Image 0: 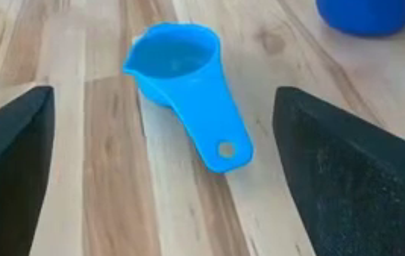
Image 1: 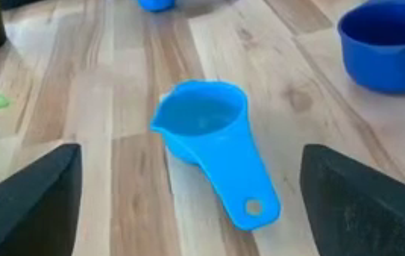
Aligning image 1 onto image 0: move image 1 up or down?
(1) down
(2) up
2
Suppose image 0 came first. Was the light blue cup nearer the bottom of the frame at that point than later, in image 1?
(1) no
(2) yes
1
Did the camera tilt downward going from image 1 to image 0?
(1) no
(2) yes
2
